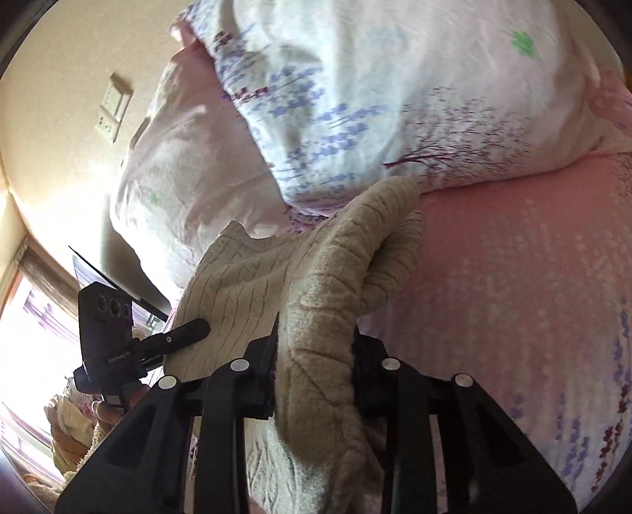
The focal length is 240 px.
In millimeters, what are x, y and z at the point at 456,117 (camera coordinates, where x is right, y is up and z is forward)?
(110, 109, 142)

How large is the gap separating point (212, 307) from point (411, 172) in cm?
21.5

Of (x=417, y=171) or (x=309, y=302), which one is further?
(x=417, y=171)

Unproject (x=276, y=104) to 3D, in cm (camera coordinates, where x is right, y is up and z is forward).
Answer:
(-3.7, 14.6, 19.7)

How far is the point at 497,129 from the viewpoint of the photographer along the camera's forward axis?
5.15 inches

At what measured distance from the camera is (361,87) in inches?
6.29

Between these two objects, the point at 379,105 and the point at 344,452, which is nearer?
the point at 344,452

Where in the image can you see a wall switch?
[113, 107]

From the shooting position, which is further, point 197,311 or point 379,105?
point 197,311

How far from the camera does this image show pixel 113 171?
315 mm

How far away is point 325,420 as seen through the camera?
0.223 feet

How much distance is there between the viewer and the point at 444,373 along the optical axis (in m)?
0.13

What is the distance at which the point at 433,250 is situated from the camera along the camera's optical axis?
0.20 m

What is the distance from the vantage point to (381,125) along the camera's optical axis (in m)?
0.18

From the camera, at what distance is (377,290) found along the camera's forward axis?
0.12 meters

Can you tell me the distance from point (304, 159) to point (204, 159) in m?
0.13

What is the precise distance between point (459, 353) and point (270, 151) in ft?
0.85

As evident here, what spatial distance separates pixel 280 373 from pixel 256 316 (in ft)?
0.30
